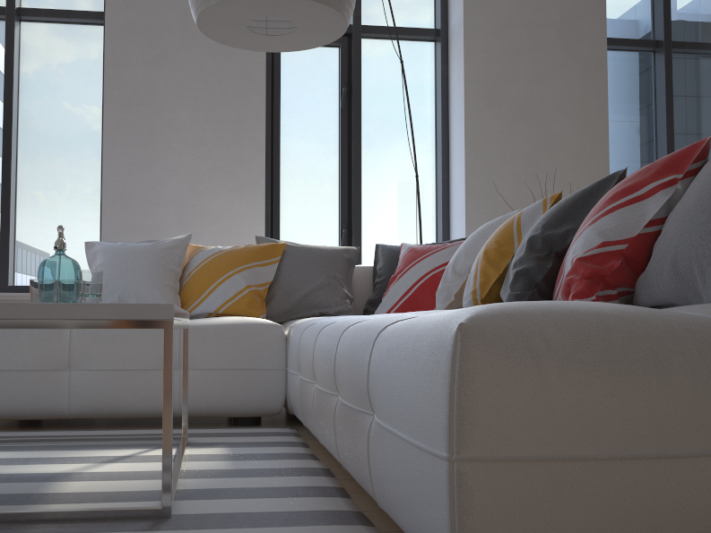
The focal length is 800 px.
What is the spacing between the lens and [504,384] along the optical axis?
39.6 inches

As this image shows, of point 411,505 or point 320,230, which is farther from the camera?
point 320,230

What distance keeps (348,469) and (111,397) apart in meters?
1.51

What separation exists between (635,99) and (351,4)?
12.6 feet

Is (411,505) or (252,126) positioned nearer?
(411,505)

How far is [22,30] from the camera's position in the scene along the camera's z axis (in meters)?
5.25

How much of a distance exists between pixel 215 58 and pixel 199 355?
2.57 meters

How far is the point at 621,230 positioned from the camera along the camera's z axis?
1920 mm

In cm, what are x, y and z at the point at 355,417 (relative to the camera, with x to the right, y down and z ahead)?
(0, 30, 160)

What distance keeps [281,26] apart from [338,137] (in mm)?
2453

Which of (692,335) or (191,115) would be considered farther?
(191,115)

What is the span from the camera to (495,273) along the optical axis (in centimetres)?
265

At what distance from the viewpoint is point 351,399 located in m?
1.64

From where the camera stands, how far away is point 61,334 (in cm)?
297

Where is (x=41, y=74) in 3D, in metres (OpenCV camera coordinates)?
(-2.10, -1.28, 5.25)

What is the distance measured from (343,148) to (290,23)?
2.41 m

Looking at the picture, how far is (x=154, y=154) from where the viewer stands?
4.88 m

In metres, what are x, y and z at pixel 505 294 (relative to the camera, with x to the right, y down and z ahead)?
(0.45, 0.08, 2.41)

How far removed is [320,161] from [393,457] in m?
4.42

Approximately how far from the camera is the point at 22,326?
5.12ft

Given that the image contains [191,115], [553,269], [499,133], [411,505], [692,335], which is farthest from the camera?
[499,133]

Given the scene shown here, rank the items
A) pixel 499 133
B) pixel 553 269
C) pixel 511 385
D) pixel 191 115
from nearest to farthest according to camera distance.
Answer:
pixel 511 385, pixel 553 269, pixel 191 115, pixel 499 133

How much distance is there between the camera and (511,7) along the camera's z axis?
537 centimetres
